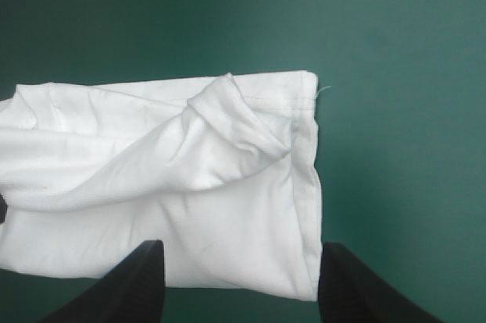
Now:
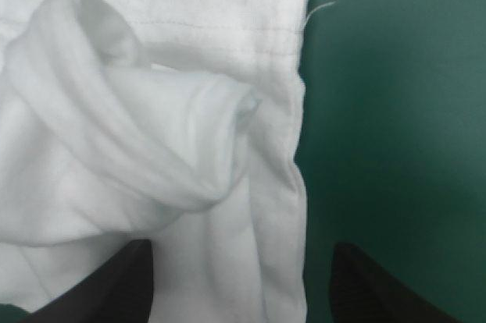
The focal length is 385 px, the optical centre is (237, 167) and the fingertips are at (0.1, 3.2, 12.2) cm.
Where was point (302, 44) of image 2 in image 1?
[316, 106]
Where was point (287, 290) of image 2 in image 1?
[311, 249]
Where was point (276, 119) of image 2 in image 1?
[303, 144]
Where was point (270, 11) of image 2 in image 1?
[299, 89]
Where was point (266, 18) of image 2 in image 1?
[297, 93]
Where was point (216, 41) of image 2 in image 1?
[271, 105]
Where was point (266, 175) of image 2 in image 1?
[297, 178]
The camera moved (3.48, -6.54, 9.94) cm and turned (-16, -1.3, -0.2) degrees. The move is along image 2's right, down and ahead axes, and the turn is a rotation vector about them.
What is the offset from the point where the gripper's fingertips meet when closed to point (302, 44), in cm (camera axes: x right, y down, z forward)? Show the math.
Same point in image 1: (316, 106)
Lens distortion: small
With the camera's turn undone = (316, 106) rotated by (16, 1.3, 0.2) degrees = (333, -13)
Disparity in y = -13 - 44 = -57 px
Pixels from centre = -13 - 167 = -180 px
Depth = (focal length * move down - pixels from centre * move ahead) / disparity = (385 * (-6.54) - (-180) * 9.94) / (-57) = (-2517.9 - (-1789.2)) / (-57) = -728.7 / (-57) = 12.8 cm
Right of the camera = (x - centre x) * depth / focal length = (302 - 237) * 12.8 / 385 = 2.2 cm
Down from the camera = (y - centre y) * depth / focal length = (44 - 167) * 12.8 / 385 = -4.1 cm
Offset = (right, down, depth) - fingertips = (2.2, -4.1, 12.8) - (0.1, 3.2, 12.2) = (2.1, -7.3, 0.6) cm
Would closing now pinch that exact spot? no
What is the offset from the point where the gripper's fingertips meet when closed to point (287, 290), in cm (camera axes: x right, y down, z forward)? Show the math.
Same point in image 1: (311, 249)
Lens distortion: small
With the camera's turn undone = (311, 249) rotated by (16, 1.3, 0.2) degrees = (319, 141)
Disparity in y = 141 - 290 = -149 px
Pixels from centre = 141 - 167 = -26 px
Depth = (focal length * move down - pixels from centre * move ahead) / disparity = (385 * (-6.54) - (-26) * 9.94) / (-149) = (-2517.9 - (-258.44)) / (-149) = -2259.46 / (-149) = 15.2 cm
Right of the camera = (x - centre x) * depth / focal length = (287 - 237) * 15.2 / 385 = 2.0 cm
Down from the camera = (y - centre y) * depth / focal length = (290 - 167) * 15.2 / 385 = 4.9 cm
Offset = (right, down, depth) - fingertips = (2.0, 4.9, 15.2) - (0.1, 3.2, 12.2) = (1.9, 1.7, 3.0) cm
Would closing now pinch that exact spot? no
